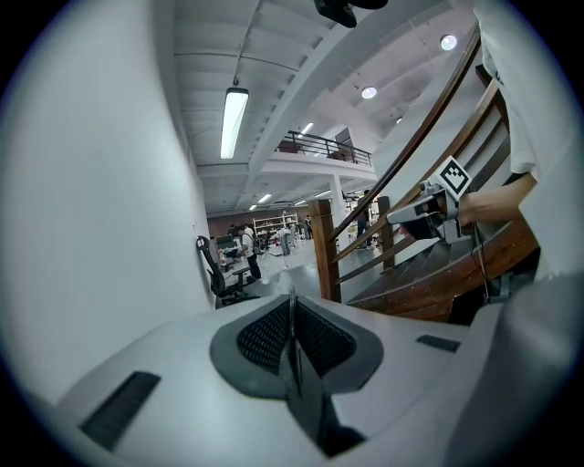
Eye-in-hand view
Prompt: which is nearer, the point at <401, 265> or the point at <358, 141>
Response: The point at <401, 265>

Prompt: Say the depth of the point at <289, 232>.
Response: 5.41 m

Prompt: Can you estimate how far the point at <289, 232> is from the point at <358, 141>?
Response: 4.82 m

